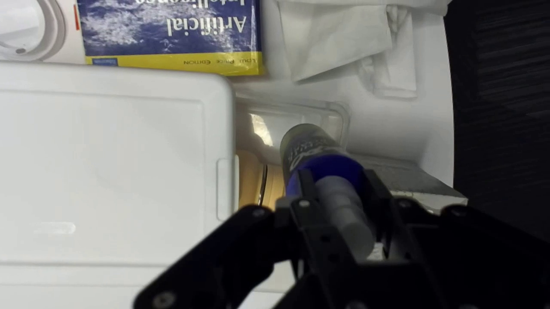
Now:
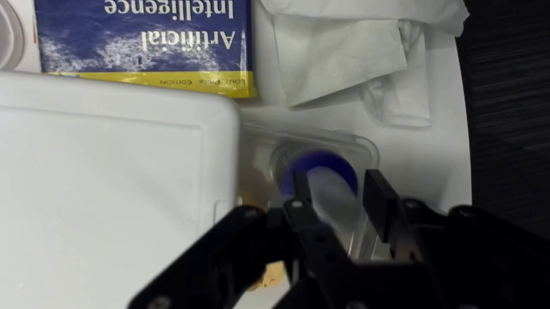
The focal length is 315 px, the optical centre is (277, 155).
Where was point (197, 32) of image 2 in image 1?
[214, 18]
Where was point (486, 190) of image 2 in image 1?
[486, 156]
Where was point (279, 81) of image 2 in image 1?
[284, 59]
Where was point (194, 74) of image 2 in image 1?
[212, 54]
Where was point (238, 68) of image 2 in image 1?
[249, 49]
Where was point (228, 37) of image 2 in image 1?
[240, 22]
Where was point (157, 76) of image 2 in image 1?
[181, 57]
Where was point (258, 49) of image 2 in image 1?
[266, 30]
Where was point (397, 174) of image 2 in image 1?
[387, 139]
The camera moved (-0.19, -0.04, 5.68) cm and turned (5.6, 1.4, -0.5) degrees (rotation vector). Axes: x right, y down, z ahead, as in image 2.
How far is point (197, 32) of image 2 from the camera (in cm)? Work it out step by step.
In image 1: (214, 18)
Lens distortion: small
Without the rotation = (214, 18) rotated by (-5.6, -1.4, 0.5) degrees = (209, 52)
Parallax in y = 52 - 32 = 20 px
Pixels from centre = 52 - 155 = -103 px
Depth = (focal length * move down - pixels from centre * move ahead) / parallax = (315 * (-0.04) - (-103) * 5.68) / 20 = (-12.6 - (-585.04)) / 20 = 572.44 / 20 = 28.6 cm
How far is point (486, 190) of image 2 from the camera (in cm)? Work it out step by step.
In image 1: (486, 156)
Lens distortion: small
Without the rotation = (486, 156) rotated by (-5.6, -1.4, 0.5) degrees = (476, 188)
Parallax in x = 476 - 486 = -10 px
Pixels from centre = 476 - 277 = 199 px
Depth = (focal length * move right - pixels from centre * move ahead) / parallax = (315 * (-0.19) - 199 * 5.68) / (-10) = (-59.85 - 1130.32) / (-10) = -1190.17 / (-10) = 119.0 cm
